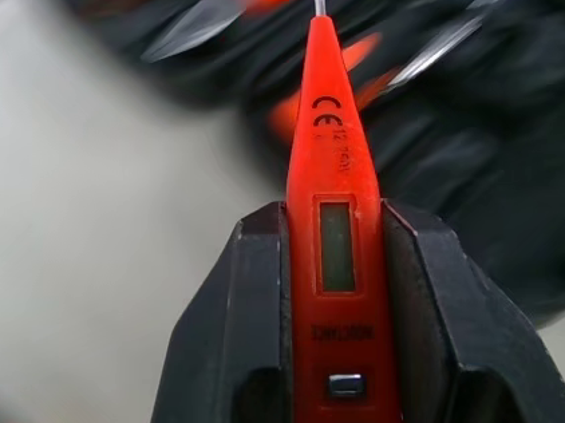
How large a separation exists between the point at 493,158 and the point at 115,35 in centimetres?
16.8

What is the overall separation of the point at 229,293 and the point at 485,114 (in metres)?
0.161

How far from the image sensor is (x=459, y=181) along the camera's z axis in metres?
0.180

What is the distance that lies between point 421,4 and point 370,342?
0.622 ft

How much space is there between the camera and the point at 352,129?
0.315 feet

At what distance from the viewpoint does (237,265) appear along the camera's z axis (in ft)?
0.251

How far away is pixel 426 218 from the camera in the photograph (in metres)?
0.086

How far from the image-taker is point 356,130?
9.7 centimetres

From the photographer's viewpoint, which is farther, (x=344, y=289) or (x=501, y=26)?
(x=501, y=26)

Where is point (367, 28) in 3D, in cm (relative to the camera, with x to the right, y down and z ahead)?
(3.6, -7.7, 21.9)

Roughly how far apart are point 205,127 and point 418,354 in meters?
0.170

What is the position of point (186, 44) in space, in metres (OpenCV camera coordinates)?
(-0.041, -0.071, 0.222)

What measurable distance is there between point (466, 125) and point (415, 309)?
14.7 cm

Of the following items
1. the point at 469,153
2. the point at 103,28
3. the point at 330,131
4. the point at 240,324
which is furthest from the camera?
the point at 103,28

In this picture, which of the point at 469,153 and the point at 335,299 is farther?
the point at 469,153

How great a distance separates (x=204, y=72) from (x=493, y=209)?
0.122 m

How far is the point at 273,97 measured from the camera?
20.3cm

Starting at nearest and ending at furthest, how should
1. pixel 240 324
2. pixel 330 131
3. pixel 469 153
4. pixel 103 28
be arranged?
pixel 240 324 → pixel 330 131 → pixel 469 153 → pixel 103 28

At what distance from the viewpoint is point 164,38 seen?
8.88 inches

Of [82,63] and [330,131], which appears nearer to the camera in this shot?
[330,131]

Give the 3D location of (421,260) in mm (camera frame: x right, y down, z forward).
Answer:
(19, 7, 73)

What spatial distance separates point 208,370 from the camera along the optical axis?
60 millimetres

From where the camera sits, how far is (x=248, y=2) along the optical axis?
23.1cm
